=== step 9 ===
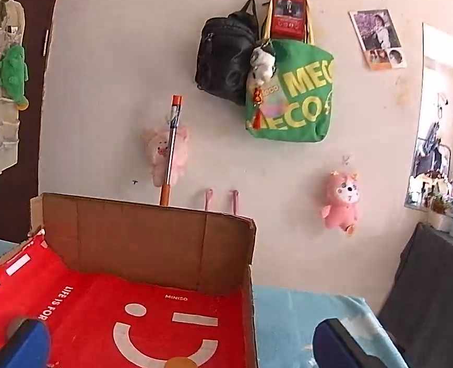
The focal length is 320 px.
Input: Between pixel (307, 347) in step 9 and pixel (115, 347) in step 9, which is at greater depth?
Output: My answer is pixel (307, 347) in step 9.
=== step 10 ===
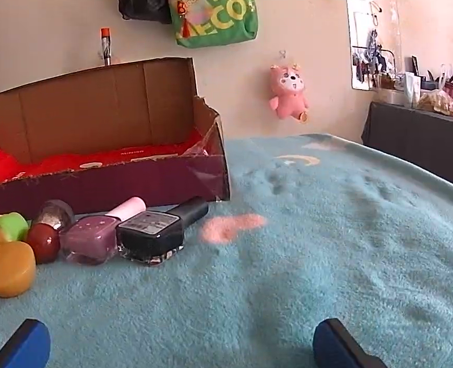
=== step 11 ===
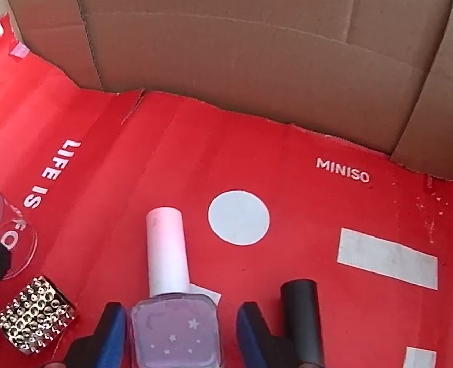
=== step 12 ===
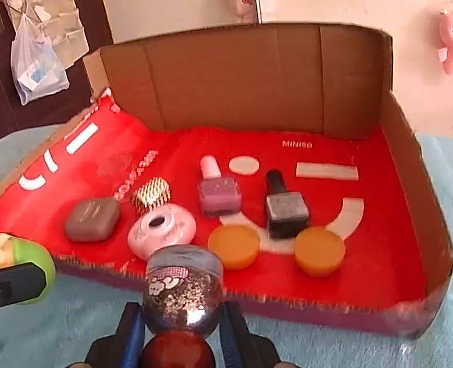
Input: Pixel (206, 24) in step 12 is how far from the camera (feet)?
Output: Looks like 3.9 ft.
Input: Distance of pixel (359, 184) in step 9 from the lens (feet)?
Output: Depth: 4.3 ft.
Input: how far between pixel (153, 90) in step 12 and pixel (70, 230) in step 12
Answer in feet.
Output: It's about 0.7 ft.
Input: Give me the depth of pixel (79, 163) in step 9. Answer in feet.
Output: It's 4.6 ft away.
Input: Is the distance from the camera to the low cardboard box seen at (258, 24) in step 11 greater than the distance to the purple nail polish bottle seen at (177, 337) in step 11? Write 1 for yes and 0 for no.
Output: 1
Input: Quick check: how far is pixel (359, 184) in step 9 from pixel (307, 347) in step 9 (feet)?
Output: Somewhere around 3.4 ft.
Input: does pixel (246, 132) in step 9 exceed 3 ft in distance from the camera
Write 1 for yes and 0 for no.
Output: 1
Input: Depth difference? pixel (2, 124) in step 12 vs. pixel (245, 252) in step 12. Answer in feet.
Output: 2.1 ft, approximately.
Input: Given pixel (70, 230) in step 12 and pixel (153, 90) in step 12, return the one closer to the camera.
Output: Pixel (70, 230) in step 12 is the nearer one.
